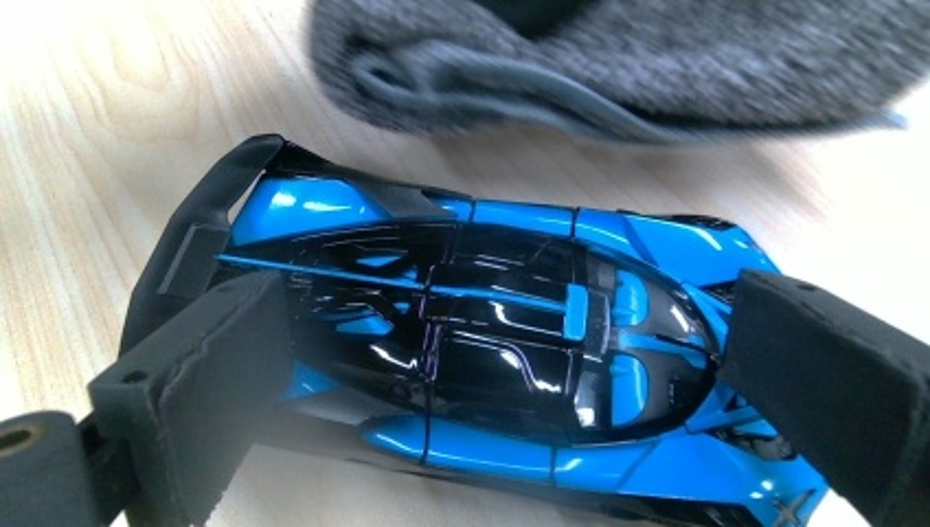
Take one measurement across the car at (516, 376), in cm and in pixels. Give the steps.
Real span ≈ 6.2 cm
Edge pixels: (498, 484), (547, 205)
Apparent span = sqrt((547 - 498)^2 + (484 - 205)^2) = 283 px
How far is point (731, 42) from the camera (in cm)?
10.1
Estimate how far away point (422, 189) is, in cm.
11.6
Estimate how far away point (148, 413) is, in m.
0.05
